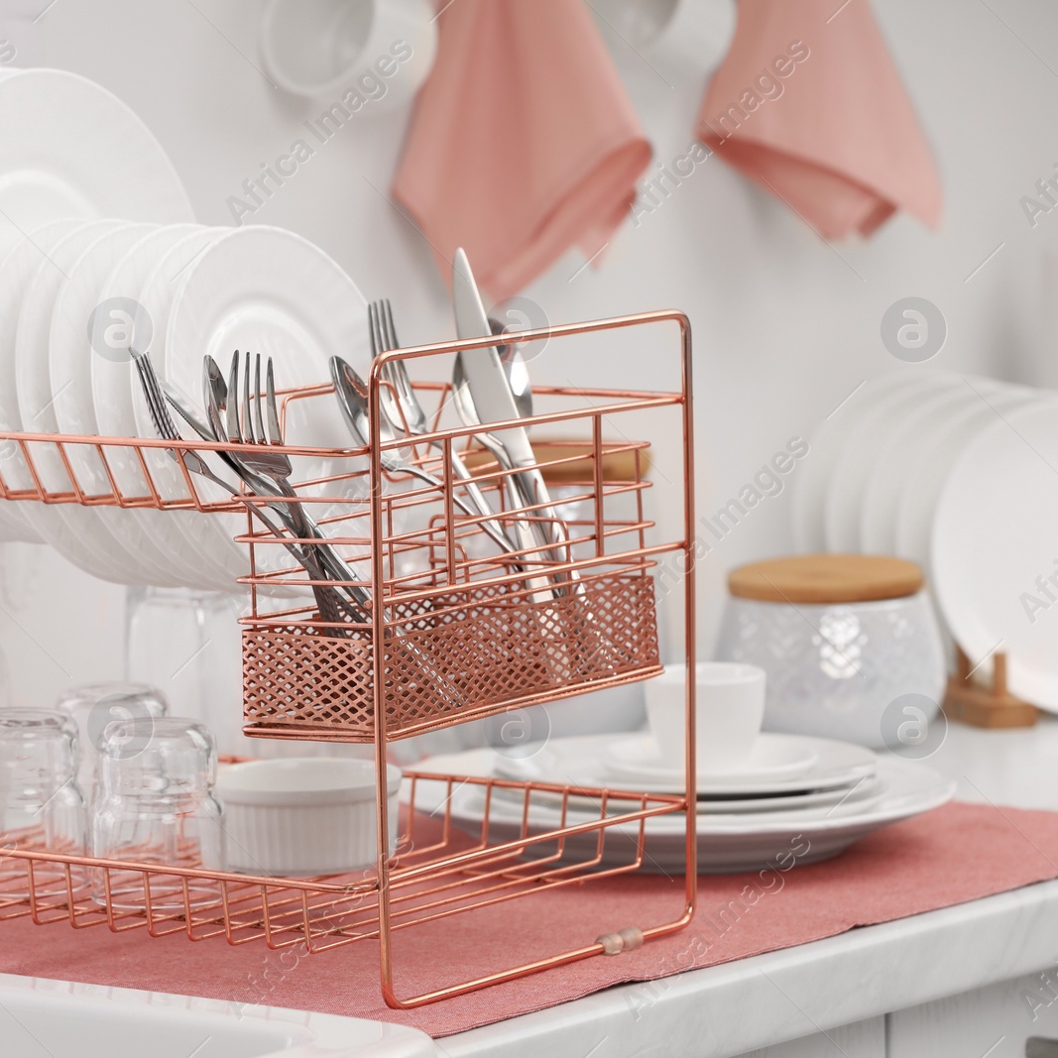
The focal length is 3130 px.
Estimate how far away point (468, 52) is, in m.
1.94
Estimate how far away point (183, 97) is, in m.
1.80
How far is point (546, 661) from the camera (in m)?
1.33
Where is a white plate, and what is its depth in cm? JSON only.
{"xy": [713, 835], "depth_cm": 151.4}
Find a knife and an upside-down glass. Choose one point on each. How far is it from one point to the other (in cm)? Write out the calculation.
Knife: at (496, 397), depth ≈ 138.6 cm
Upside-down glass: at (158, 814), depth ≈ 141.1 cm
Gap in the image plane ≈ 24.0 cm
Depth gap = 141.1 - 138.6 = 2.5 cm
Distance = √(gap in the image plane² + depth gap²) = √(24.0² + 2.5²) = 24.1 cm
